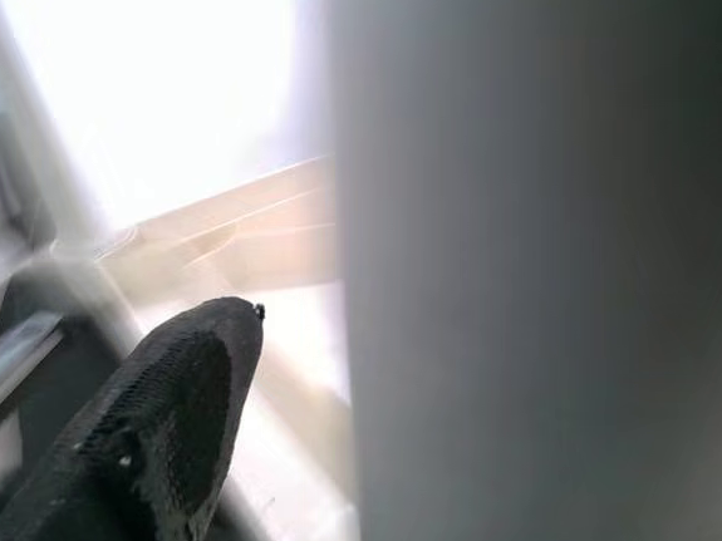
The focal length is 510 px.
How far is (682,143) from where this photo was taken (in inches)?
3.18

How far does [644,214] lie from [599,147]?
0.014 metres

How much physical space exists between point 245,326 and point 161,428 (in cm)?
2.2

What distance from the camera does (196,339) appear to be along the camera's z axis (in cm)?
7.7

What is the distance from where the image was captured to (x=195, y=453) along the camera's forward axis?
7.5 centimetres

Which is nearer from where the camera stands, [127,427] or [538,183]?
[127,427]

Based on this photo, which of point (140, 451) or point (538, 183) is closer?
point (140, 451)

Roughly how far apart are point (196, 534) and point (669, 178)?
0.093 meters

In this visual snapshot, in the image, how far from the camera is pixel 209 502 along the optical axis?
3.10 inches

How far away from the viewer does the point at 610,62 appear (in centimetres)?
8.2

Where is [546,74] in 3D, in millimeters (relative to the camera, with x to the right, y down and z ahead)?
(33, -35, 88)

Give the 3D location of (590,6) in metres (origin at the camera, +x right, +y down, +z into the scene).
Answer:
(0.039, -0.044, 0.082)

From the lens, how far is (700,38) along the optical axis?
0.249 ft

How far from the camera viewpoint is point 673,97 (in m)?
0.079

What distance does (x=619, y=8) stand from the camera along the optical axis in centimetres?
8.0

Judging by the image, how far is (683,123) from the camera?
0.080 m

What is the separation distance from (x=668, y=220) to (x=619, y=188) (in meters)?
0.010

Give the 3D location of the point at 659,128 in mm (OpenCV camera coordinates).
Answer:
(49, -23, 81)

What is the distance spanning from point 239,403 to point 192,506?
0.057 ft
